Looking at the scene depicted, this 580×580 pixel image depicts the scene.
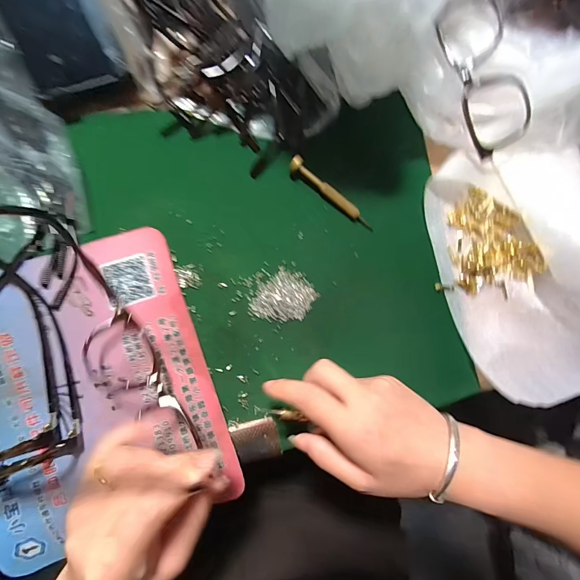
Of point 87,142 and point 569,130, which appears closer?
point 87,142

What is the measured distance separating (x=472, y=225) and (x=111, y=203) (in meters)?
0.334

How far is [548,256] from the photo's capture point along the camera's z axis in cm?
30.2

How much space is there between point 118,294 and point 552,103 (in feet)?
1.333

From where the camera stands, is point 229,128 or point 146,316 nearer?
point 146,316

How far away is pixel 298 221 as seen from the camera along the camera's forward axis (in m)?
0.305

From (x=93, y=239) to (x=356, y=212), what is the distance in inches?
9.01

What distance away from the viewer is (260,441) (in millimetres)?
271

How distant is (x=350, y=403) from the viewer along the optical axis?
8.30 inches

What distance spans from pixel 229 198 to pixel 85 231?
0.123m

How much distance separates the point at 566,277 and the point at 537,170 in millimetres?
104

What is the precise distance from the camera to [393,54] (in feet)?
0.751

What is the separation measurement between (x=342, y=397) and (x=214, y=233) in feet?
0.573

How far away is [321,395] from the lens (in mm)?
218

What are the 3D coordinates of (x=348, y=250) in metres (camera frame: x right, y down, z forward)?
(0.052, -0.035, 0.307)

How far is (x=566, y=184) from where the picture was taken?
30.9cm

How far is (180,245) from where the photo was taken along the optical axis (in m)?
0.281

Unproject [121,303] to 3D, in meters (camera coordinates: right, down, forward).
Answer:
(-0.140, 0.012, 0.262)

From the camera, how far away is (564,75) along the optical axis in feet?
0.981

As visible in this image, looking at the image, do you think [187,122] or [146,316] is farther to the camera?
[187,122]

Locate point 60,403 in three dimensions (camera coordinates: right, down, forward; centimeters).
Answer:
(-18.3, 9.1, 24.5)
